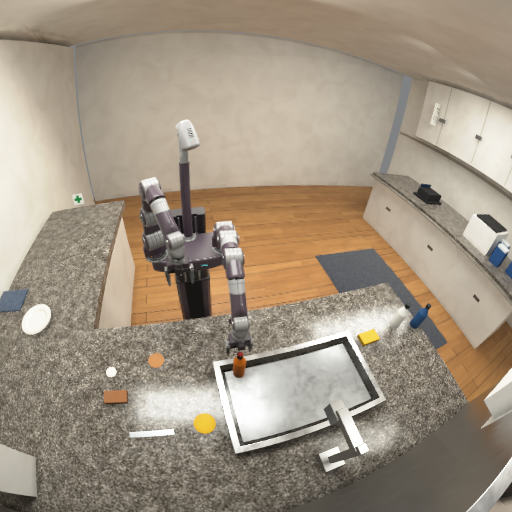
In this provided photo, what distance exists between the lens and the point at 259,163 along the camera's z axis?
4.812 m

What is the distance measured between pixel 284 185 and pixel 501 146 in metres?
4.262

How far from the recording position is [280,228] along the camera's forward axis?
13.046 ft

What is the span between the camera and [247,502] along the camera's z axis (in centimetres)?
71.5

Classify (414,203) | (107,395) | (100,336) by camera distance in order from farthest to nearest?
(414,203)
(100,336)
(107,395)

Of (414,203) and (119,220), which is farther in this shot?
(414,203)

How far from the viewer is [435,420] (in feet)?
3.219

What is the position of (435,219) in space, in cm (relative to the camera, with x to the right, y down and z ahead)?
(247.8, -50.4, 289.9)

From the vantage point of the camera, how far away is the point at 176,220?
140.2 centimetres

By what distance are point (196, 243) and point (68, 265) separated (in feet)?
3.919

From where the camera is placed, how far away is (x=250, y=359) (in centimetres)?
122.8

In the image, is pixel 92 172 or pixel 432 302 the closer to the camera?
pixel 432 302

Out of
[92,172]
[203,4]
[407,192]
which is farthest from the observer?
[92,172]

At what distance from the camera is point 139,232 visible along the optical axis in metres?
3.590

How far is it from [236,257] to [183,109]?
3.857 m

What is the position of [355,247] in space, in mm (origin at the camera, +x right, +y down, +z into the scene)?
(1554, -133, 3782)

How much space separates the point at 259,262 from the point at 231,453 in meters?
2.551

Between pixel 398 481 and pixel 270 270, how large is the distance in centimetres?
280.1

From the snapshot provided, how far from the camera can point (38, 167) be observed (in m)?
1.951

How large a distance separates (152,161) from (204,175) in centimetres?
103.8

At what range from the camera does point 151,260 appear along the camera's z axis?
1.275 meters

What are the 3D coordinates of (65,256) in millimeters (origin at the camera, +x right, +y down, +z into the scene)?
(-1599, 4, 1730)

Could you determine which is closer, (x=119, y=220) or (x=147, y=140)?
(x=119, y=220)
